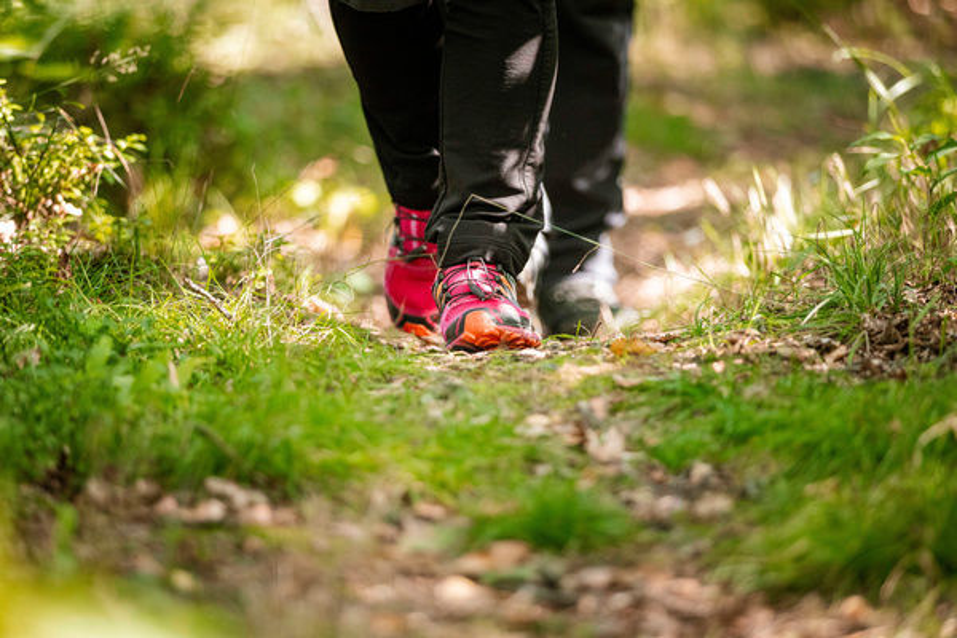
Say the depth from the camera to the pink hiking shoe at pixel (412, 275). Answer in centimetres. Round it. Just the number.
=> 130
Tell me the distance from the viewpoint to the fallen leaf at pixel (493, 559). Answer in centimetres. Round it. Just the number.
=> 77
